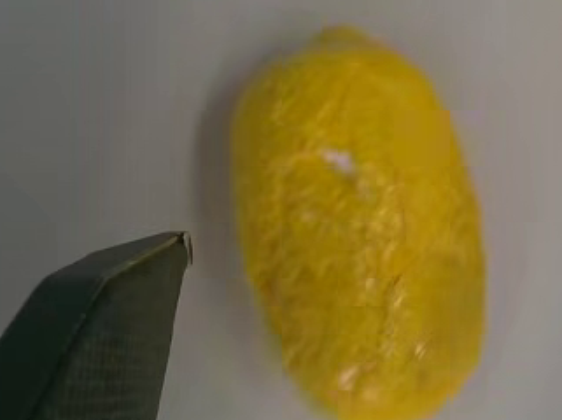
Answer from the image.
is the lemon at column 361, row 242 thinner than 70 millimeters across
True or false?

True

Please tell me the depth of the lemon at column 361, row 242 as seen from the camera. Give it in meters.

About 0.115 meters

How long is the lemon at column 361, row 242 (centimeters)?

About 6.9 centimeters

